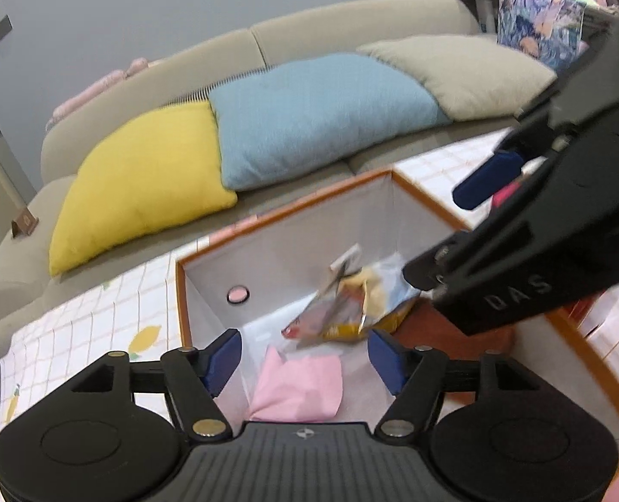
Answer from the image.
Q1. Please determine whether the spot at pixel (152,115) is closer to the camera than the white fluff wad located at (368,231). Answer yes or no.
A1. I'd need a view that shows the white fluff wad, and this one doesn't.

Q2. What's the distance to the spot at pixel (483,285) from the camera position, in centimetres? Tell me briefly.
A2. The spot at pixel (483,285) sits about 7.0 cm away.

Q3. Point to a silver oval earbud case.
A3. I don't see a silver oval earbud case.

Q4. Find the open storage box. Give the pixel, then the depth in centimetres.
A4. (294,251), 29.7 cm

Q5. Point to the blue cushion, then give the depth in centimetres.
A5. (316,114), 48.8 cm

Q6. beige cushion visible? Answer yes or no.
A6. yes

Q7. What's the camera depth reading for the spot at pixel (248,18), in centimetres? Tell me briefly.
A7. Somewhere near 97.4 cm.

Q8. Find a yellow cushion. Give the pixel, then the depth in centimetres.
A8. (144,186), 47.4 cm

